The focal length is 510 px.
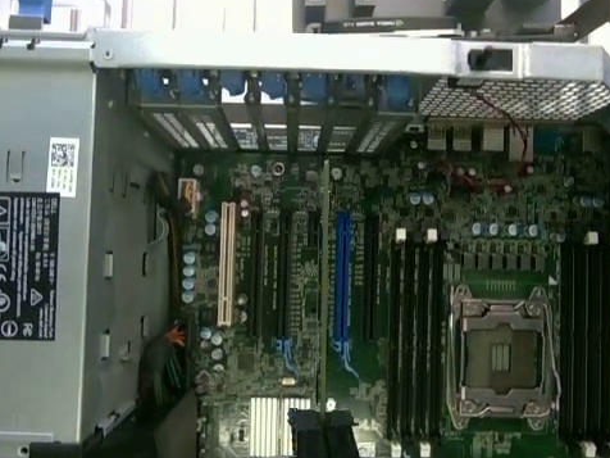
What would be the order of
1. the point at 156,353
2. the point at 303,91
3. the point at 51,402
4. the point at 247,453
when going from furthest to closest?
1. the point at 247,453
2. the point at 156,353
3. the point at 303,91
4. the point at 51,402

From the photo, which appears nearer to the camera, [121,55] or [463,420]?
[121,55]

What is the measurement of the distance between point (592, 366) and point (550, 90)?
0.206 metres

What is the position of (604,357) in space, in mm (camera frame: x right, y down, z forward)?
(215, 92, 361)

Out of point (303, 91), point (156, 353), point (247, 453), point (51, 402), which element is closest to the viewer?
point (51, 402)

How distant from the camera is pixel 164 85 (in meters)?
0.255

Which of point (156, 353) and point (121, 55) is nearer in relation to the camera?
point (121, 55)

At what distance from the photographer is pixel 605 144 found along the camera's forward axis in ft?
1.233

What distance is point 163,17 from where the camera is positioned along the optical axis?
1.273 feet

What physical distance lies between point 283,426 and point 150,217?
170 mm

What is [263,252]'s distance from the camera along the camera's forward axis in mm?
359

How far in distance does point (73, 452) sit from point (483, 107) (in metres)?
0.288

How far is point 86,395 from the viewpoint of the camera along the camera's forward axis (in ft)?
0.711

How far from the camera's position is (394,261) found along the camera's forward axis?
36.4 cm

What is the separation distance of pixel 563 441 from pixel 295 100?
30.6 cm

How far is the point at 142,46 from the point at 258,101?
65 mm

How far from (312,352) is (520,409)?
0.154 m

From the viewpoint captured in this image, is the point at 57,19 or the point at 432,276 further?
the point at 432,276

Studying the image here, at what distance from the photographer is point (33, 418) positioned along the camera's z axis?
211mm

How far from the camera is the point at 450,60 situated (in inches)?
8.69

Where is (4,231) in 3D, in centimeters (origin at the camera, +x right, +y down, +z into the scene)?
(-13.0, 0.1, 21.5)

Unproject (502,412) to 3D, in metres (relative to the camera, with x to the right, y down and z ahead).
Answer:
(0.140, 0.130, 0.355)

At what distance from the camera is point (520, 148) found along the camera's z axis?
0.343 m
